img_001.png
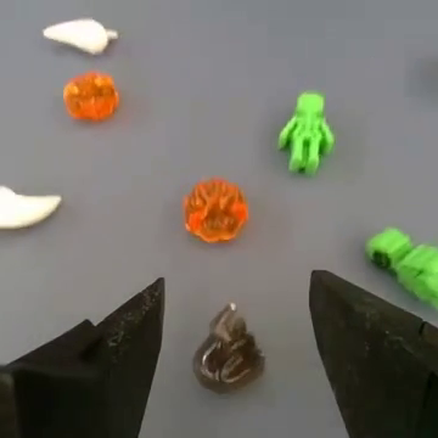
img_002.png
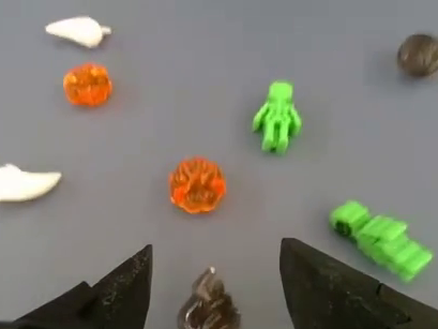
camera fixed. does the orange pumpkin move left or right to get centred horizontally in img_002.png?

right

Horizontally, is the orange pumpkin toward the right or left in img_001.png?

left

